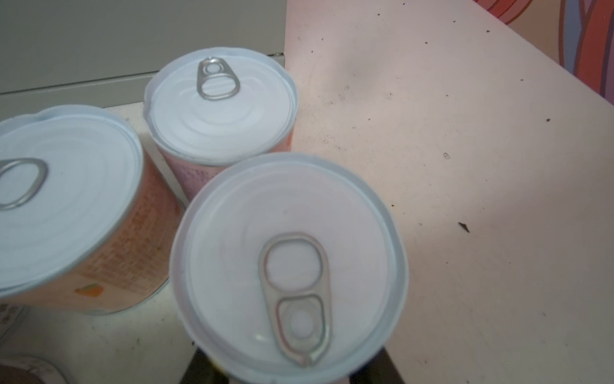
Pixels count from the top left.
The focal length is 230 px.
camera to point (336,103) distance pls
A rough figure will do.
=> approx. 209 millimetres
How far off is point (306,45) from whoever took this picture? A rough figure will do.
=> approx. 246 millimetres
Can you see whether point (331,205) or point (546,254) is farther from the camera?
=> point (546,254)
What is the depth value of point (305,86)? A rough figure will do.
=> approx. 215 millimetres
